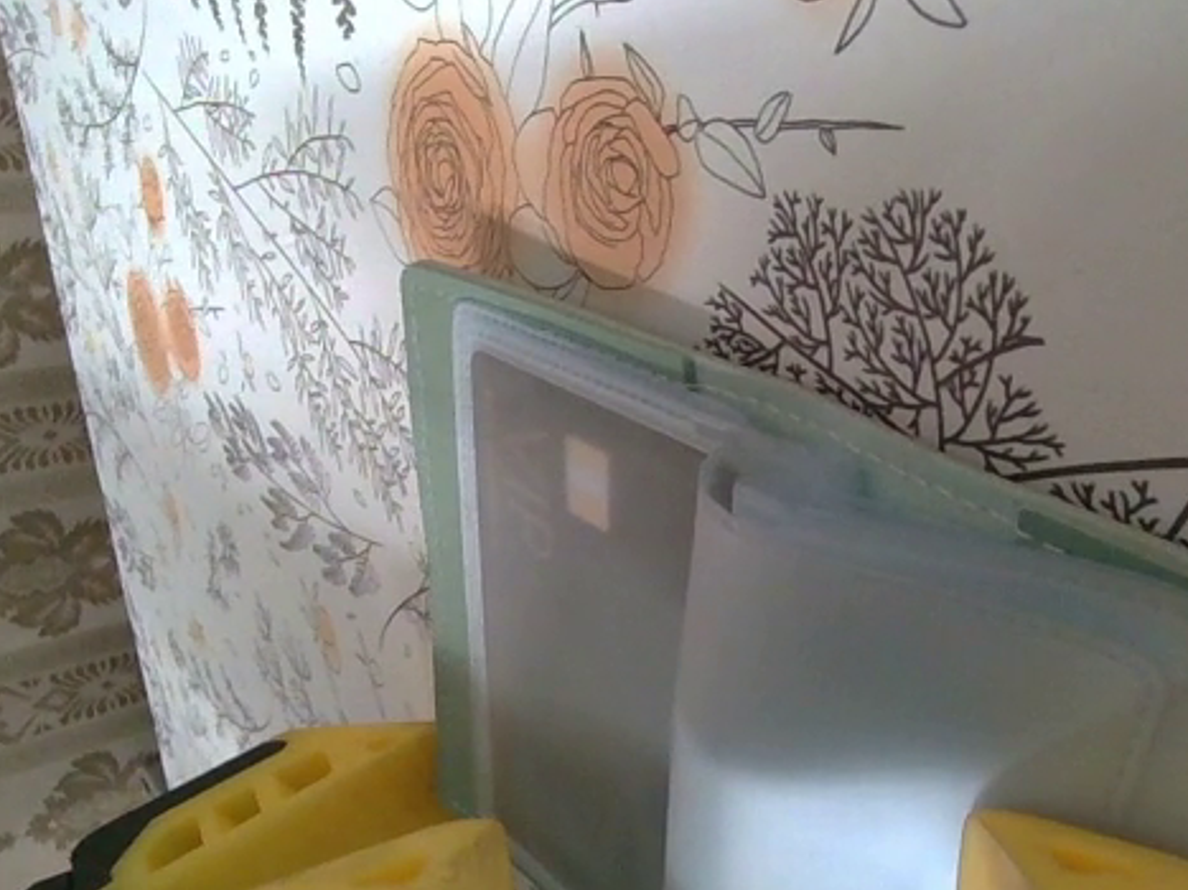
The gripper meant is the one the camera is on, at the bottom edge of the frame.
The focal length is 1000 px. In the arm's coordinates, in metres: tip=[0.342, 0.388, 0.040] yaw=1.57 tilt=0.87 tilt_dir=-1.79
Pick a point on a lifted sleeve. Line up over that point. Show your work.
Lifted sleeve: pixel (848, 713)
Spot straight below the gripper: (838, 803)
Offset right in the image ≈ 0.001 m
Offset up in the image ≈ 0.011 m
Image right, in the arm's axes = (cos(yaw), sin(yaw)) = (cos(1.57), sin(1.57)) = (0.001, 1.000)
Image up, in the arm's axes = (-sin(yaw), cos(yaw)) = (-1.000, 0.001)
Move = offset right * image right + offset up * image up = 0.001 * (0.001, 1.000) + 0.011 * (-1.000, 0.001) = (-0.011, 0.001) m
New position = tip + move = (0.342, 0.388) + (-0.011, 0.001) = (0.331, 0.389) m
Length of the move = sqrt((-0.011)^2 + 0.001^2) = 0.011 m
Lined up to begin with (within 0.02 m)? 0.011 < 0.02, so yes
